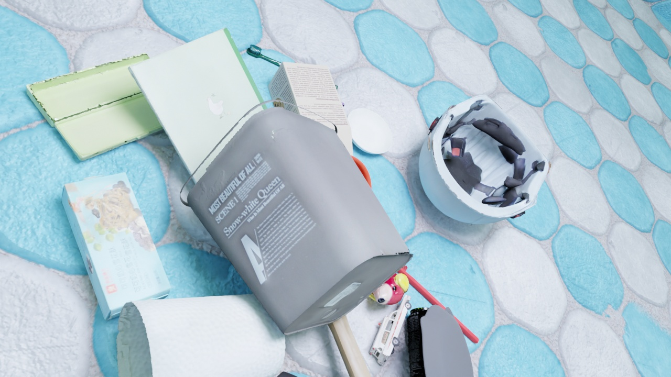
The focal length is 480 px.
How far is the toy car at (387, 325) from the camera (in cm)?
75.6
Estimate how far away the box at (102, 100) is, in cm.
70.4
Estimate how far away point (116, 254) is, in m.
0.576
